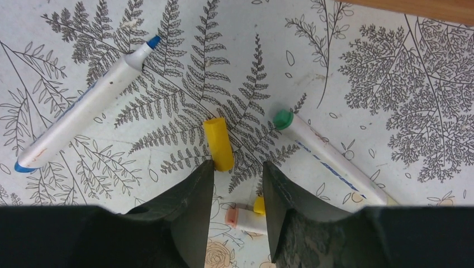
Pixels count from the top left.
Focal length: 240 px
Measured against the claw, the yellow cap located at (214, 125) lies left.
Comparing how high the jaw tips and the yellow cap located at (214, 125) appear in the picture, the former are lower.
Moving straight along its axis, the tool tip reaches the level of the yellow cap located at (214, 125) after 11 mm.
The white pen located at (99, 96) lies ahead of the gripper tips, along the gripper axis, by 15 mm.
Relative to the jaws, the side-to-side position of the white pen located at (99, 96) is 73 mm to the left.
